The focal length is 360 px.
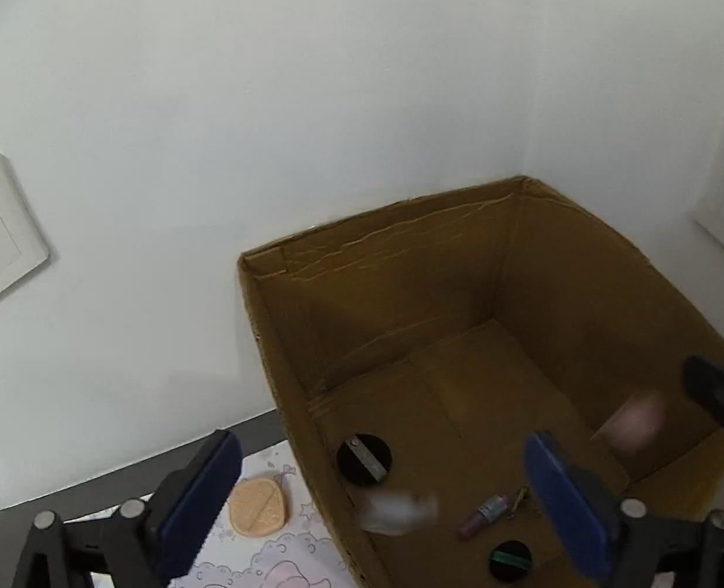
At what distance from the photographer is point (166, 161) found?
0.18 m

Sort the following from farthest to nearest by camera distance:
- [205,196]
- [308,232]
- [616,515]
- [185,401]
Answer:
[185,401] > [308,232] > [205,196] > [616,515]

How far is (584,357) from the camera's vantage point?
30.5cm

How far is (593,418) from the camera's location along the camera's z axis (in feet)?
1.02

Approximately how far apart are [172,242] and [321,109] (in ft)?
0.43

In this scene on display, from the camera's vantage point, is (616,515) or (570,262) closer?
(616,515)

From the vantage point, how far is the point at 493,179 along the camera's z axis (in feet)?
1.00

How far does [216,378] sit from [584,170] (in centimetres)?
38.4

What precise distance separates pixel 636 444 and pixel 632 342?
112 millimetres

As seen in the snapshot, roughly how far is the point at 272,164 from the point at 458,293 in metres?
0.25

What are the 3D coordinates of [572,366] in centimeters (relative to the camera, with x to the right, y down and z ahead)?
(22.2, 7.2, 32.6)

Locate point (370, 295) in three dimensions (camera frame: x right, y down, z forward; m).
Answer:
(0.007, 0.001, 0.329)

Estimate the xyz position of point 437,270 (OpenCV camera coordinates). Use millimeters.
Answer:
(74, -23, 345)

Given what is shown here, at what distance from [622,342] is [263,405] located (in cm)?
37.8

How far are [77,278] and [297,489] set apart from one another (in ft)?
0.94

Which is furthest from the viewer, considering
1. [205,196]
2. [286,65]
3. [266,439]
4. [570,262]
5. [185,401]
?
[266,439]

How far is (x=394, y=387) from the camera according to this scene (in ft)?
1.27

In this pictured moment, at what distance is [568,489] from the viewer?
71 mm

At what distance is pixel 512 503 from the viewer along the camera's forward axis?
276 millimetres

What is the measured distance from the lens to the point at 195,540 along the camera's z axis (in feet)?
0.22

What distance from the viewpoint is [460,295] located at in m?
0.39

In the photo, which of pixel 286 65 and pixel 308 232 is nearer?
pixel 286 65

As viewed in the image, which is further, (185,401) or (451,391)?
(451,391)
